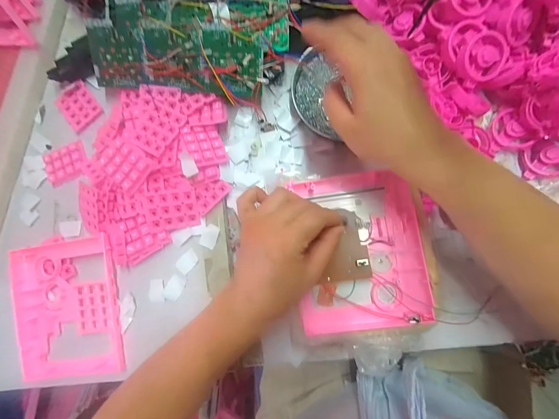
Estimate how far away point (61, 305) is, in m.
0.328
